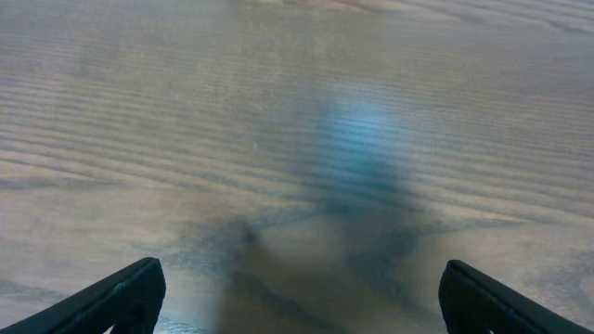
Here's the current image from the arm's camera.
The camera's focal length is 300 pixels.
Operator: Would the spot at (191, 295) be farther from the viewpoint than the spot at (193, 68)? (yes/no)
Robot: No
Operator: Measure the straight-line distance from the spot at (471, 255) to the spot at (193, 68).
Robot: 23.0 centimeters
Operator: From the camera's viewpoint, is the spot at (471, 255) closer in than the spot at (92, 303)? (yes/no)
Robot: No
Operator: Do you think the spot at (303, 306) or the spot at (458, 165) is closer to the camera?
Robot: The spot at (303, 306)
Operator: Estimate depth: the spot at (152, 184).
Robot: 18.9 centimeters
